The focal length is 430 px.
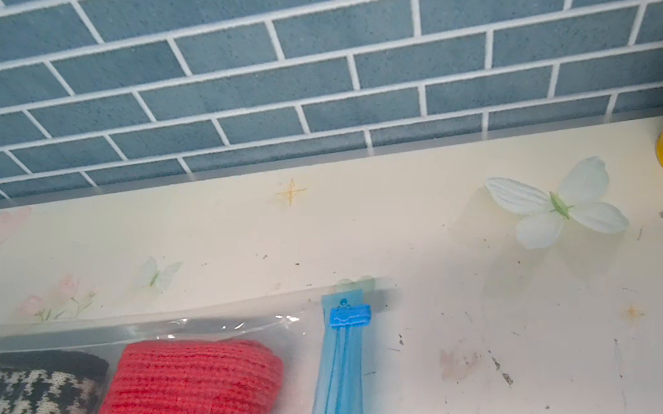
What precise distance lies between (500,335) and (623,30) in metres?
0.280

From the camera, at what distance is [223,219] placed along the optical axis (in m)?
0.455

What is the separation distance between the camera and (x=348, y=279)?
14.70 inches

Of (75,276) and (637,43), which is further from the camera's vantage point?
(75,276)

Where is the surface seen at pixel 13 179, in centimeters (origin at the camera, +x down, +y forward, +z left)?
(-2.6, 57.0, 38.4)

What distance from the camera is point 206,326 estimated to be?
0.374m

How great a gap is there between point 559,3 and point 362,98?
187 millimetres

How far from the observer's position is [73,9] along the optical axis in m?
0.425

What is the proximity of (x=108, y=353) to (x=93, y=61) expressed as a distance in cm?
25.8

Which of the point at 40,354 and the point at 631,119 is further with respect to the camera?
the point at 631,119

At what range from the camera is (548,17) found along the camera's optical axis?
384 millimetres

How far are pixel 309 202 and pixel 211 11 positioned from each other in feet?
0.579

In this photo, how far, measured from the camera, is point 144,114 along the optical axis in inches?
19.45

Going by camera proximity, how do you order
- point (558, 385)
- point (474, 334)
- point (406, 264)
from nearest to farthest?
point (558, 385) < point (474, 334) < point (406, 264)

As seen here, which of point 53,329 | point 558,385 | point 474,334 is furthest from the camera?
point 53,329

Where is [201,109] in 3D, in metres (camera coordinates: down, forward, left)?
(-0.091, 0.482, 0.132)

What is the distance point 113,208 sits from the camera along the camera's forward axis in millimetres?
507

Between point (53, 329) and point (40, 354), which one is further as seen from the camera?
point (53, 329)

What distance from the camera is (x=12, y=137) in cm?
52.5

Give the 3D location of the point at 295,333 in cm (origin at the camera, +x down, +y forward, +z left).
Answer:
(9.8, 35.1, 2.8)

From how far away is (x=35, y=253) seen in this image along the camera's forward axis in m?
0.491

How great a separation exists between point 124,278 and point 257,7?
10.48 inches

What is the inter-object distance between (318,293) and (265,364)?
86mm
